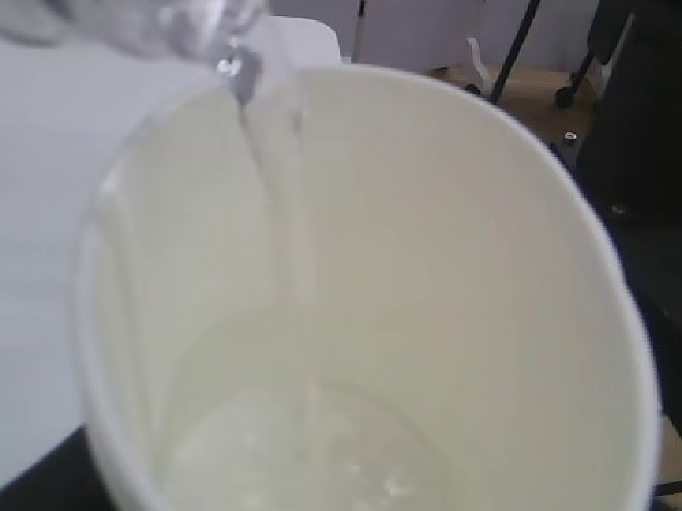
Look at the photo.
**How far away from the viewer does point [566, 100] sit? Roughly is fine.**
Roughly 2200 mm.

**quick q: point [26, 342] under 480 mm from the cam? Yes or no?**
Yes.

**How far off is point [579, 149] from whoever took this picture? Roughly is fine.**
Roughly 412 mm.

